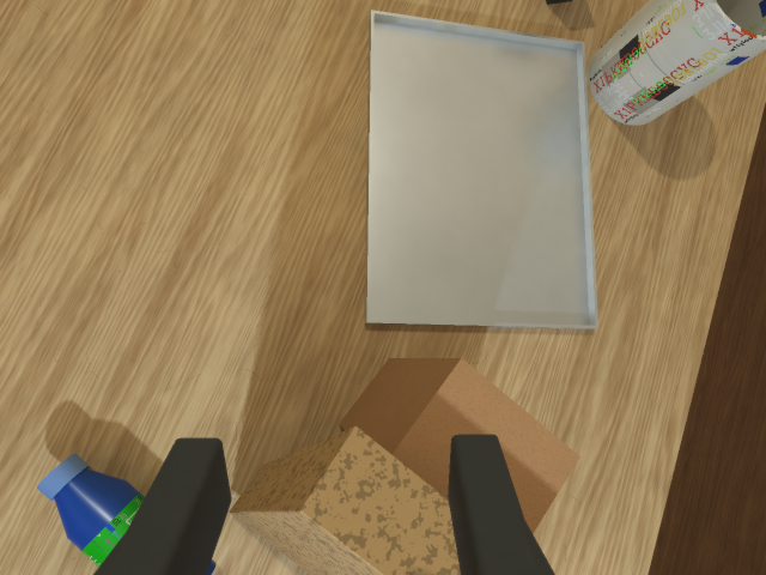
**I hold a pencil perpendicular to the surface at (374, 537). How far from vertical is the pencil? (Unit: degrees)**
~19°.

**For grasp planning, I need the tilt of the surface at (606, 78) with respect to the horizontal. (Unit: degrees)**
~90°.

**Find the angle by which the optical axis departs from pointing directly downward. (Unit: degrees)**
~14°.

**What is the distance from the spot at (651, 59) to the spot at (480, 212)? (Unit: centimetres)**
~19.6 centimetres.

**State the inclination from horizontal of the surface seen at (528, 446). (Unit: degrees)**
~0°.

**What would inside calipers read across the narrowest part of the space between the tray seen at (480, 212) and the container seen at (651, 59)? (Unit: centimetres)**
~1.1 centimetres.

